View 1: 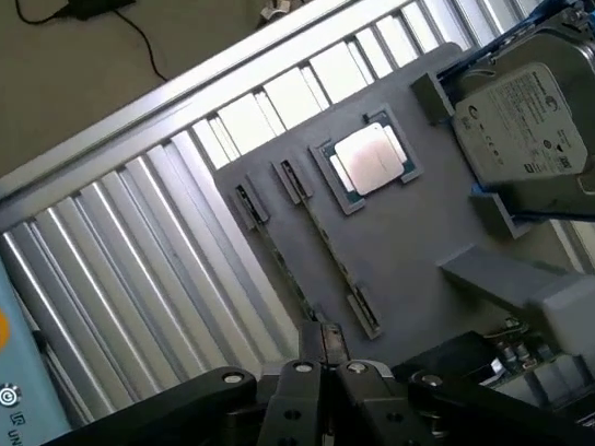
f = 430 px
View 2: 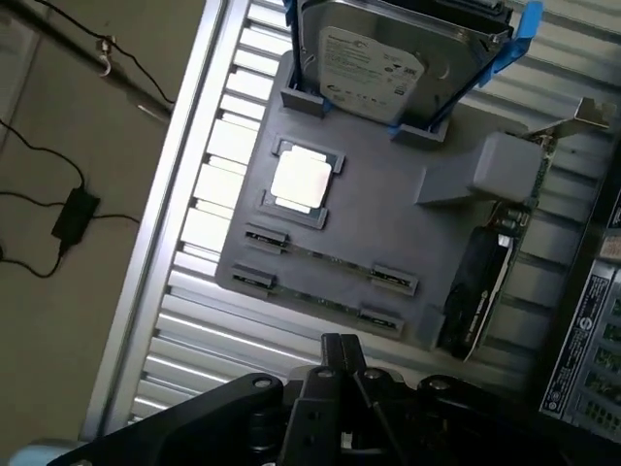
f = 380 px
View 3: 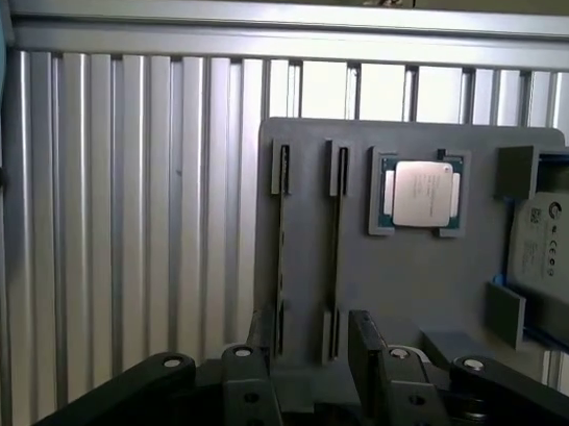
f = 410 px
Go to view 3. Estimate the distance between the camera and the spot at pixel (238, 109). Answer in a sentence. The spot at pixel (238, 109) is at a depth of 28.1 cm.
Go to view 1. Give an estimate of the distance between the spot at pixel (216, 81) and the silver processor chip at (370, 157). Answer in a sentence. The distance of the spot at pixel (216, 81) from the silver processor chip at (370, 157) is about 13.1 cm.
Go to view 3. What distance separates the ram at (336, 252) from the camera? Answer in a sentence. The range from the camera to the ram at (336, 252) is 27.8 cm.
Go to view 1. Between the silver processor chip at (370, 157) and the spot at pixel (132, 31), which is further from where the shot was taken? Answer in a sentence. Of the spot at pixel (132, 31) and the silver processor chip at (370, 157), the one sitting further away is the spot at pixel (132, 31).
